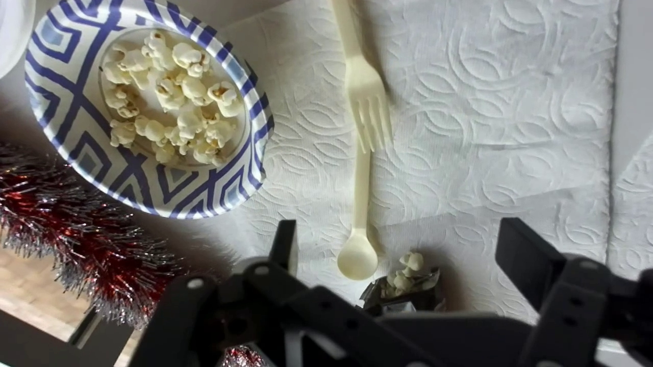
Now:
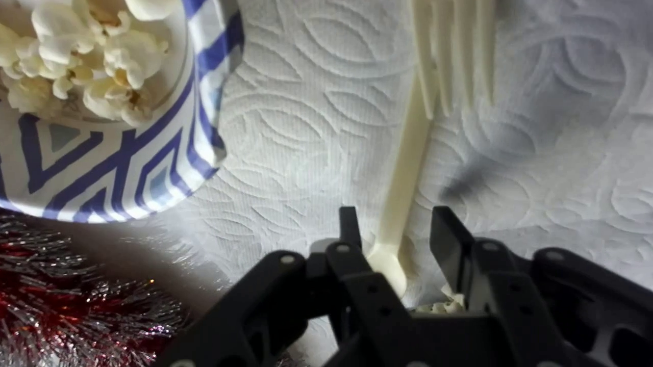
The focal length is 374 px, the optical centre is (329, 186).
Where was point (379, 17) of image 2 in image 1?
[335, 107]
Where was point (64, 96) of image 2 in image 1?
[184, 153]
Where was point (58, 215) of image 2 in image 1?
[178, 215]
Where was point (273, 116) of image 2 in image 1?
[288, 157]
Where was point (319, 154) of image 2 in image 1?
[314, 176]
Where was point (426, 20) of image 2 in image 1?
[357, 107]
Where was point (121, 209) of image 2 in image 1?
[212, 209]
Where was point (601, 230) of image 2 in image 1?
[485, 213]
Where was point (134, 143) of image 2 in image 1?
[216, 175]
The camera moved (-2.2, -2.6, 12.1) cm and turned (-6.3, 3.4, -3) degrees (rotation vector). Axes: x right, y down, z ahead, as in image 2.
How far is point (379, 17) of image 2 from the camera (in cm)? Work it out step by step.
Match in image 1: (335, 107)
Lens distortion: small
Corrected for the turn = (335, 107) rotated by (6.3, -3.4, 3) degrees = (318, 63)
Disparity in x = 318 - 379 = -61 px
Pixels from centre = 318 - 329 = -11 px
Depth = (focal length * move right - pixels from centre * move ahead) / disparity = (374 * (-2.2) - (-11) * 12.1) / (-61) = (-822.8 - (-133.1)) / (-61) = -689.7 / (-61) = 11.3 cm
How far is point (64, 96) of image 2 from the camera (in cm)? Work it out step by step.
Match in image 1: (184, 153)
Lens distortion: small
Corrected for the turn = (184, 153) rotated by (6.3, -3.4, 3) degrees = (158, 101)
Disparity in x = 158 - 64 = 94 px
Pixels from centre = 158 - 329 = -171 px
Depth = (focal length * move right - pixels from centre * move ahead) / disparity = (374 * (-2.2) - (-171) * 12.1) / 94 = (-822.8 - (-2069.1)) / 94 = 1246.3 / 94 = 13.3 cm
